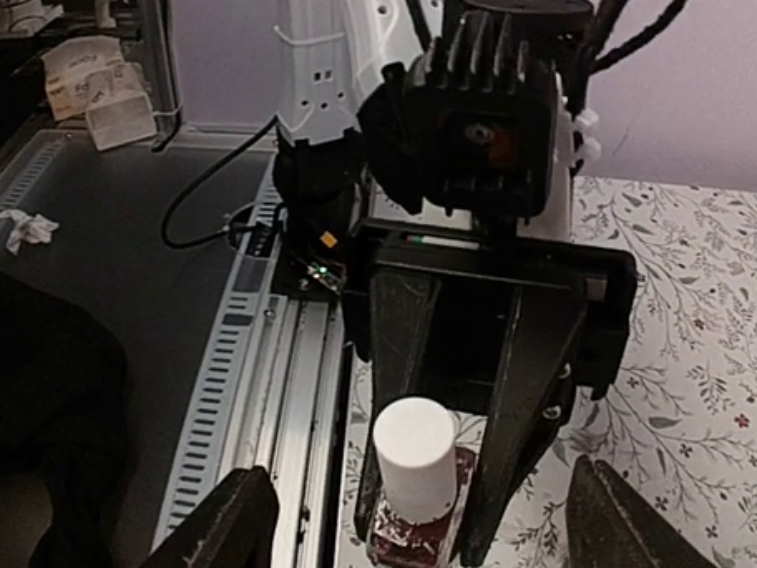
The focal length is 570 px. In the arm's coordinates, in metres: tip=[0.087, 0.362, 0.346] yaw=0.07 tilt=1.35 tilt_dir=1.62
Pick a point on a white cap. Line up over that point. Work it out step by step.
White cap: pixel (414, 435)
Going straight down, the gripper lands at: (415, 506)
Offset right in the image: about -0.001 m
Offset up in the image: about 0.009 m
Image right, in the arm's axes = (cos(yaw), sin(yaw)) = (cos(0.07), sin(0.07)) = (0.998, 0.070)
Image up, in the arm's axes = (-sin(yaw), cos(yaw)) = (-0.070, 0.998)
Move = offset right * image right + offset up * image up = -0.001 * (0.998, 0.070) + 0.009 * (-0.070, 0.998) = (-0.002, 0.009) m
Goal = tip + move = (0.087, 0.362) + (-0.002, 0.009) = (0.085, 0.371) m
Distance to move = sqrt((-0.002)^2 + 0.009^2) = 0.009 m
Already lined up (within 0.02 m)? 0.009 < 0.02, so yes
